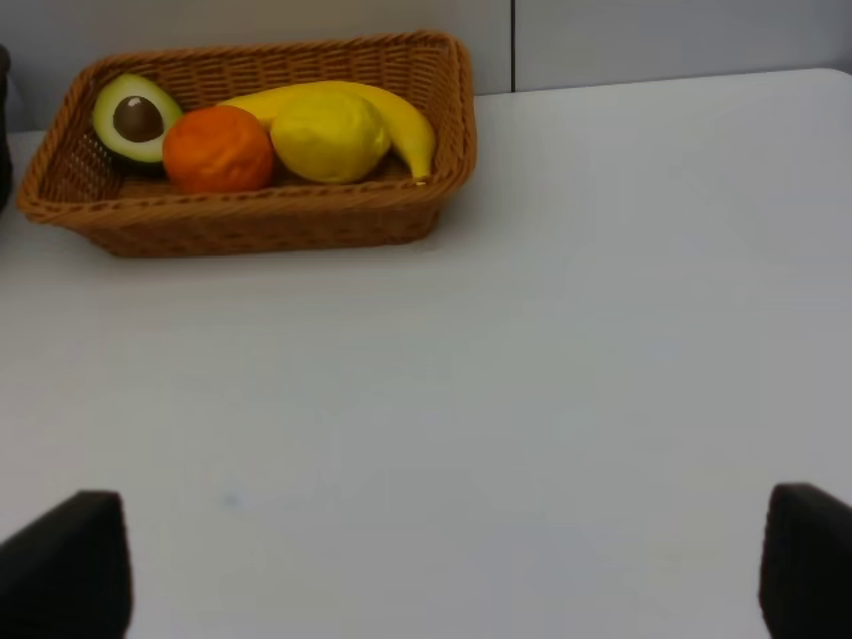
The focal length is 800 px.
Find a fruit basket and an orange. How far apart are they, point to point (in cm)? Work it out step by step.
Fruit basket: at (75, 187), depth: about 56.4 cm
Orange: at (217, 149), depth: about 53.8 cm
Difference in the image plane: about 10.7 cm
Depth difference = 56.4 - 53.8 = 2.6 cm
Straight-line distance = sqrt(difference in the image plane^2 + depth difference^2) = sqrt(10.7^2 + 2.6^2) = 11.0 cm
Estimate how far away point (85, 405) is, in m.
0.484
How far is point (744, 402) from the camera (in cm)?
44.3
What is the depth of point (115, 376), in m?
0.498
